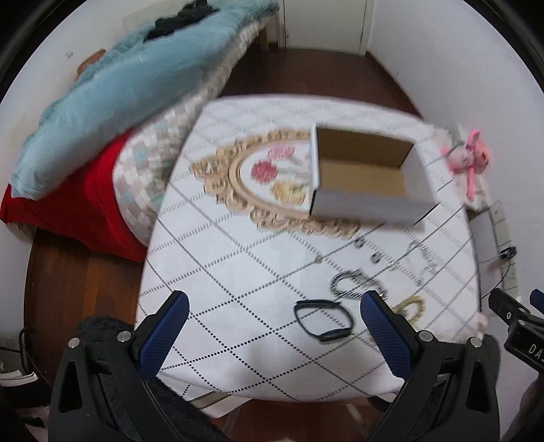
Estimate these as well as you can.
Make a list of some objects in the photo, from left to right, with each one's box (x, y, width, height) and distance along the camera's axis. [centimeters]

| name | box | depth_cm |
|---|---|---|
| black wristband | [294, 300, 60, 42] | 20.8 |
| open cardboard box | [310, 126, 127, 99] | 31.1 |
| silver chain bracelet | [330, 269, 58, 31] | 24.9 |
| silver chain necklace | [405, 240, 33, 47] | 24.8 |

